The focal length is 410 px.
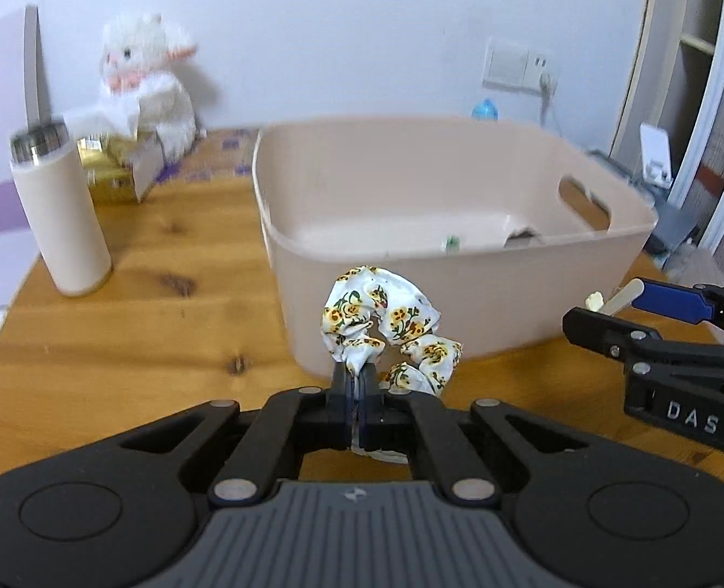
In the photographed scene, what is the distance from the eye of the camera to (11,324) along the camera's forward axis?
0.274m

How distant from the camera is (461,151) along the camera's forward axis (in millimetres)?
382

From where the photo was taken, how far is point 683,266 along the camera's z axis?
526 mm

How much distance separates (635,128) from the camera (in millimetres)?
749

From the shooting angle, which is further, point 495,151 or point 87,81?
point 87,81

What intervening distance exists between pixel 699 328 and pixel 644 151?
15.52 inches

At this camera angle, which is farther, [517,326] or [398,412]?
[517,326]

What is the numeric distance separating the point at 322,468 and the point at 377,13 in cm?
63.6

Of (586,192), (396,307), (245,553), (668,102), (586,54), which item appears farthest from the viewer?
(668,102)

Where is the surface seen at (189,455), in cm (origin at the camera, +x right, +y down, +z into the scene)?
(-3.3, 3.1, 6.8)

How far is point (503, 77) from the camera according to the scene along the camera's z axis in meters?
0.649

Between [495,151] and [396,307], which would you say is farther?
[495,151]

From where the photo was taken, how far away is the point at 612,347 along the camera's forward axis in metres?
0.151

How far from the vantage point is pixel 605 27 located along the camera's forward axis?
58.9 cm

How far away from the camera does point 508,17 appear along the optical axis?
0.568 metres

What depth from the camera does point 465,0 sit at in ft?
1.766

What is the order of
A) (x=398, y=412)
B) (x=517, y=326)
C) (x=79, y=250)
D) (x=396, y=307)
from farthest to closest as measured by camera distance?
1. (x=79, y=250)
2. (x=517, y=326)
3. (x=396, y=307)
4. (x=398, y=412)

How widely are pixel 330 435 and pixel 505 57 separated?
75.1 centimetres

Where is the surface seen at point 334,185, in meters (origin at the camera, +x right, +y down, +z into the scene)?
(-0.026, -0.102, 0.373)

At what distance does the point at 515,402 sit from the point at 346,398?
20.2 centimetres

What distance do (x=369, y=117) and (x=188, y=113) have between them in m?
0.351

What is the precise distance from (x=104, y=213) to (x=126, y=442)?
451 millimetres

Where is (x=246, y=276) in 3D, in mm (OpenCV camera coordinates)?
(-102, -15, 350)
